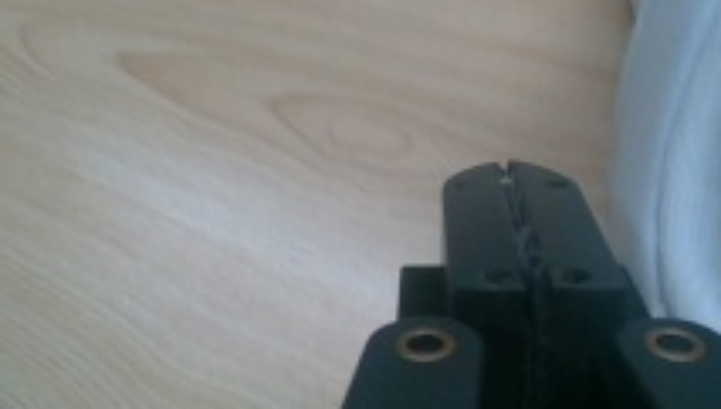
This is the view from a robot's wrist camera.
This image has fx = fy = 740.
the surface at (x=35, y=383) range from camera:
18.6 centimetres.
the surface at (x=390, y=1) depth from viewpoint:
23.5 centimetres.
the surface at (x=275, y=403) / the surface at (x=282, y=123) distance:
8.2 centimetres.
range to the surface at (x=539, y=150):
19.4 centimetres.
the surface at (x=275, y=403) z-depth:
17.2 centimetres.
